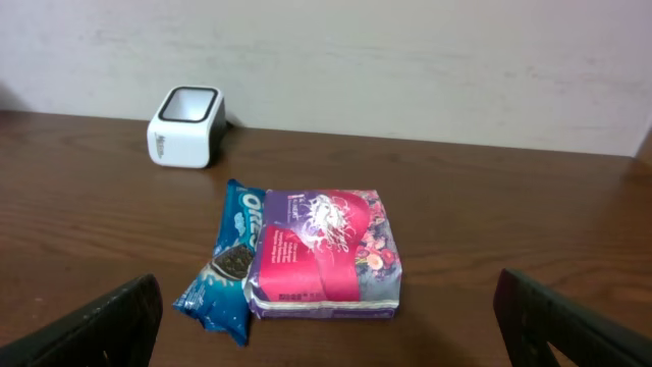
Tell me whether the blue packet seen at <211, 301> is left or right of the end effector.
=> left
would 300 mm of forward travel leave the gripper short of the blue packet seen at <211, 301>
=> No.
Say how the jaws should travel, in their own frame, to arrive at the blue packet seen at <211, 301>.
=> 85 mm to the left, 113 mm down, 116 mm forward.
